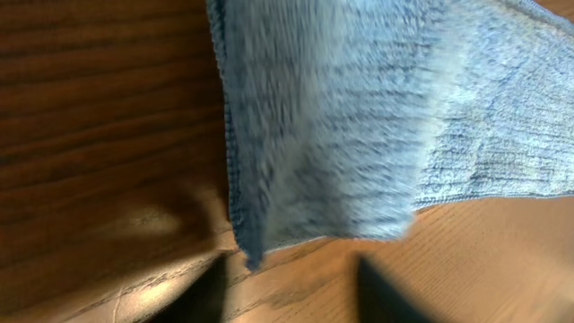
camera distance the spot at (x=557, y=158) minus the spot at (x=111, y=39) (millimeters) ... 116
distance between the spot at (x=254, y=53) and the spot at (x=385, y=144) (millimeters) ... 60
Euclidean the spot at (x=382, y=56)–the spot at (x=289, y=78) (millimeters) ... 41
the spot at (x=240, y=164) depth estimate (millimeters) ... 92
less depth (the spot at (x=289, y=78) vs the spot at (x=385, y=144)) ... spot at (x=289, y=78)
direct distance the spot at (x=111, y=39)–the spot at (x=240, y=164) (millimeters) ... 48
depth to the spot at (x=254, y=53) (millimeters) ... 83
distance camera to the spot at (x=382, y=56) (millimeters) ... 106
